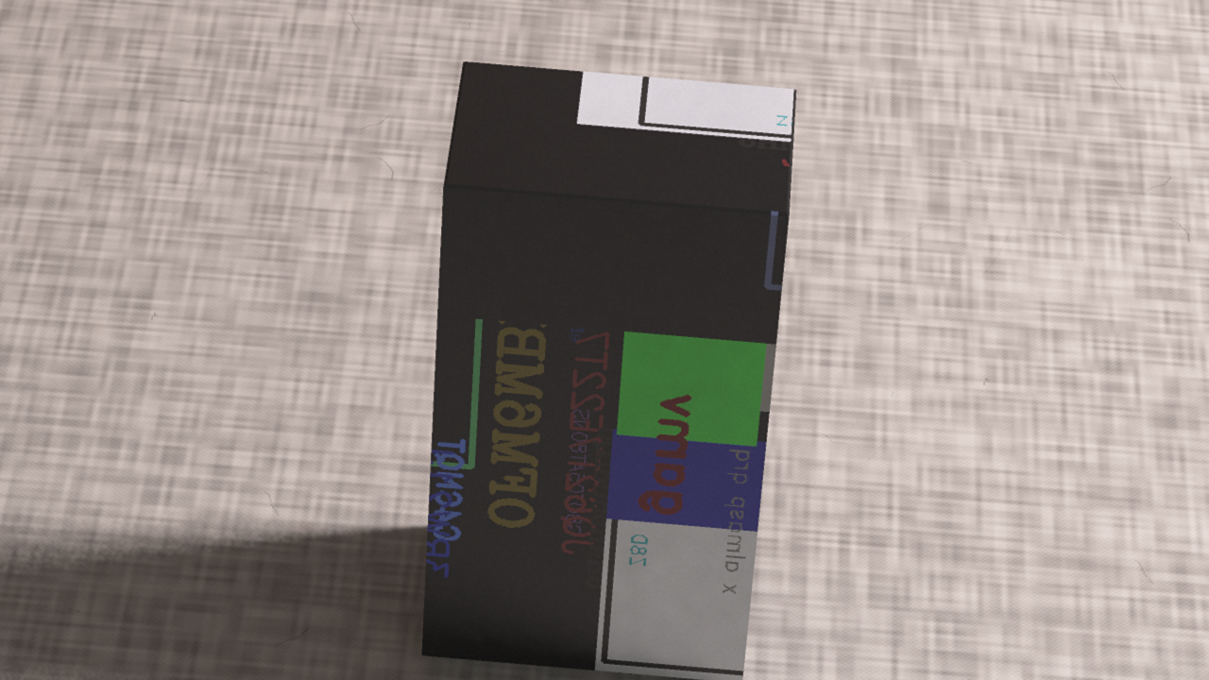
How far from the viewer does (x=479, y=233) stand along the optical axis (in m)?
1.261

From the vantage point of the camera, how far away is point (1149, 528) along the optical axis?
1.416m

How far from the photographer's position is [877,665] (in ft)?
4.463

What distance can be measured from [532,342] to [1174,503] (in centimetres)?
24.3

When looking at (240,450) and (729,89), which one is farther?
(240,450)

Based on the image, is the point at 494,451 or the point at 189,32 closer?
the point at 494,451

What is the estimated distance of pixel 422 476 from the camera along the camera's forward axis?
1416mm

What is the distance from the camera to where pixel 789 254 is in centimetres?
151.5

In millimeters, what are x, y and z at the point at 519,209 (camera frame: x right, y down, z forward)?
(-22, -34, 1255)

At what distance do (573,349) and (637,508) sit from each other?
0.057m

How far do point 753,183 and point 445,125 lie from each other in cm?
31.5

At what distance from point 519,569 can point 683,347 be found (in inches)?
3.60

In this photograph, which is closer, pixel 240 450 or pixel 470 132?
pixel 470 132

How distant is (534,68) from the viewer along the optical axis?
129.7cm

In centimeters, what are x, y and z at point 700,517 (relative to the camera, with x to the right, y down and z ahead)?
(2.6, 4.9, 131.4)

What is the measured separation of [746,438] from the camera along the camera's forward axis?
1296 mm

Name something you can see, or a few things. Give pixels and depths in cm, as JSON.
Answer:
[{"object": "box", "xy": [604, 368], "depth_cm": 128.5}]

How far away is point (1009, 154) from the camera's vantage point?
5.137 feet
